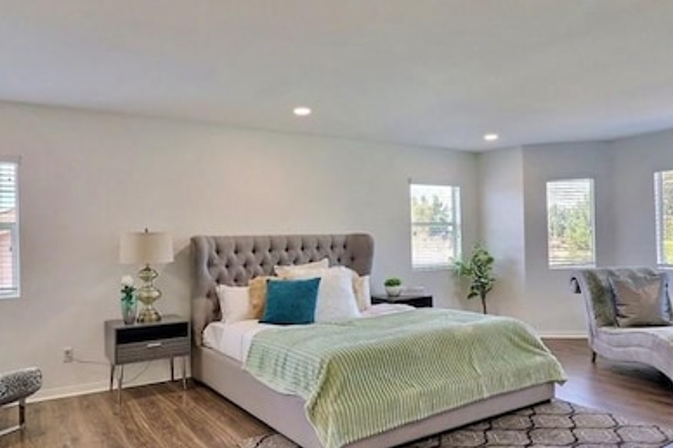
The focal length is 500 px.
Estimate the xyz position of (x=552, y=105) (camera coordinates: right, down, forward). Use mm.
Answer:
(1963, -1070, 4573)

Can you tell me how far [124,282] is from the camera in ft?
14.7

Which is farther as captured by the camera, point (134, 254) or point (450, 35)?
point (134, 254)

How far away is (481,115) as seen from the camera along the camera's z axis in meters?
4.95

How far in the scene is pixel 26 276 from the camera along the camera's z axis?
4.26 meters

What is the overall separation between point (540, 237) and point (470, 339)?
11.3 ft

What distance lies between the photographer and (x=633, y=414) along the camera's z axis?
3.58m

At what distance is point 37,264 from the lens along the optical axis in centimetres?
431

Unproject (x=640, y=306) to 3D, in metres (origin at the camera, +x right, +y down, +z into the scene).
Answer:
(2.96, 0.81, 4.79)

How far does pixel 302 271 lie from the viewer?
4.93 meters

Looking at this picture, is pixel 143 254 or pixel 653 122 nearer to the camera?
pixel 143 254

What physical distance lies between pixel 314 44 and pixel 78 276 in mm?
2980

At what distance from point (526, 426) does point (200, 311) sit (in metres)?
2.95

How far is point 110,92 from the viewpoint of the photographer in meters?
4.04

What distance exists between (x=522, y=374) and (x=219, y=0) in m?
3.16

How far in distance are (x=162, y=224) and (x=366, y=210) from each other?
2.42 metres

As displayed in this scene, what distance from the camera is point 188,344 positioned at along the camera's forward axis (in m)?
4.50

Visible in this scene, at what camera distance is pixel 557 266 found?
6.45 meters

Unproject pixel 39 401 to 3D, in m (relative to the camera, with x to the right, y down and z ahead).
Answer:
(-2.48, 1.49, 4.20)

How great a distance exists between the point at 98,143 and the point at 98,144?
16mm

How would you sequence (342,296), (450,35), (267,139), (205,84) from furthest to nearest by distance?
(267,139)
(342,296)
(205,84)
(450,35)

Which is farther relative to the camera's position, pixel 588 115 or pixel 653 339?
pixel 588 115

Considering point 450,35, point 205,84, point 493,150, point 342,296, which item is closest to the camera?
point 450,35
